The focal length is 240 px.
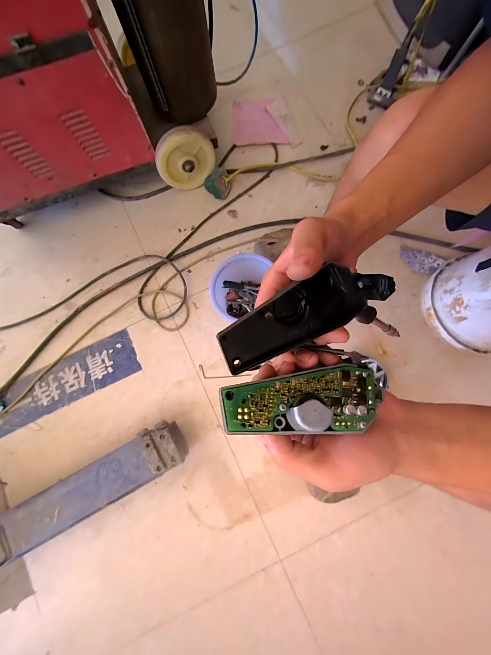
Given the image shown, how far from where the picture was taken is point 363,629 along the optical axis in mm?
636

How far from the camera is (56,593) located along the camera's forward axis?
659 millimetres

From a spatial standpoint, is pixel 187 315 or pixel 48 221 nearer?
pixel 187 315

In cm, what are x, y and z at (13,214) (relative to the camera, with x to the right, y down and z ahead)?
(-74.9, -36.5, 77.6)

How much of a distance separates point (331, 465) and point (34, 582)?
102.3 cm

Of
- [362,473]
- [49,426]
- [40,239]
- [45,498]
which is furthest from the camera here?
[40,239]

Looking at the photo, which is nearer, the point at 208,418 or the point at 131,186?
the point at 208,418

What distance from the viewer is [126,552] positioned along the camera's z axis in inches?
26.51

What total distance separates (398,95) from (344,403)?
1265mm

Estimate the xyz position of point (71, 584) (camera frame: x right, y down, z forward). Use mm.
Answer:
(-479, 707, 663)

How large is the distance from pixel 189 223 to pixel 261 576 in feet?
3.568

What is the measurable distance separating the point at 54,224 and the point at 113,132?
45.9cm

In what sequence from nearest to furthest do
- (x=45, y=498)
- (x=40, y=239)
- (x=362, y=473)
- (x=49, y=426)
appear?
(x=362, y=473)
(x=45, y=498)
(x=49, y=426)
(x=40, y=239)

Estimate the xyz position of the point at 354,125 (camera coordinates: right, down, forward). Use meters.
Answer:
(0.407, -0.753, 0.900)

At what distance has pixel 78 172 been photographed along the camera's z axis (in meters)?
0.726

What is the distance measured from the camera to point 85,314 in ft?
2.651

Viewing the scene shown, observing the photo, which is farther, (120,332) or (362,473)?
(120,332)

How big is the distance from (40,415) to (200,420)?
1.649 feet

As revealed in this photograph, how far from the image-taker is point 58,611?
2.136ft

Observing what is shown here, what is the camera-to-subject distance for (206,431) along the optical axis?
728 millimetres

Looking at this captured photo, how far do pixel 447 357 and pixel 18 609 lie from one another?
1.433 metres

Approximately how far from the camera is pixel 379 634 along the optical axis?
25.14 inches

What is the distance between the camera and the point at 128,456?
2.100ft
